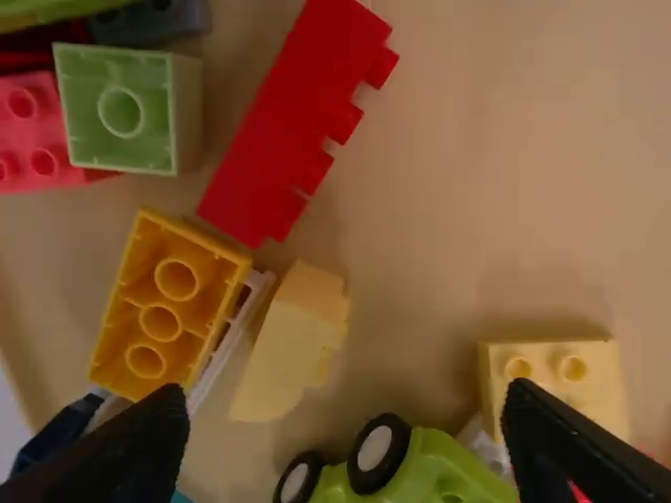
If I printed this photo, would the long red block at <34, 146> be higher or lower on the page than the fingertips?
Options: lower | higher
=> higher
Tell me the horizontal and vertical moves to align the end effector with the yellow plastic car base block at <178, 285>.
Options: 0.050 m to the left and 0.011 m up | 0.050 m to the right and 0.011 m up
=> 0.050 m to the left and 0.011 m up
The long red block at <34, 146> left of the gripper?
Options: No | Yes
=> Yes
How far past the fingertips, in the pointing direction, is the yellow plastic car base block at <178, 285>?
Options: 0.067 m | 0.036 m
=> 0.036 m
